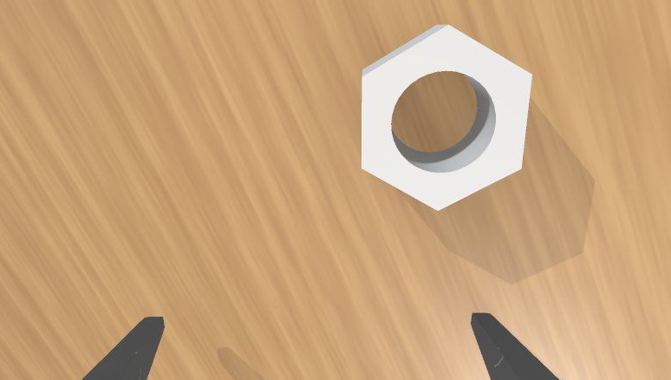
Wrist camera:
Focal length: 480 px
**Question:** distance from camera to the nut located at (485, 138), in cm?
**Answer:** About 12.0 cm.

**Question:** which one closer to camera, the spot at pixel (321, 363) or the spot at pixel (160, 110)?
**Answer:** The spot at pixel (160, 110).

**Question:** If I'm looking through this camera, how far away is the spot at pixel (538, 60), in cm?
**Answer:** About 12.8 cm.

